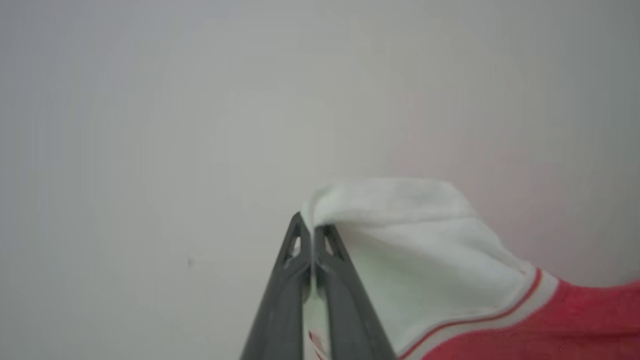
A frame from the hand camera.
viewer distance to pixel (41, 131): 258 millimeters
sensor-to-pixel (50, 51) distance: 253 millimeters
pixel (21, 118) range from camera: 257 millimeters
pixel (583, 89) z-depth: 233 millimeters
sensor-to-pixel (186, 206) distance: 229 millimeters
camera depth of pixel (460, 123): 231 millimeters
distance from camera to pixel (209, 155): 226 millimeters
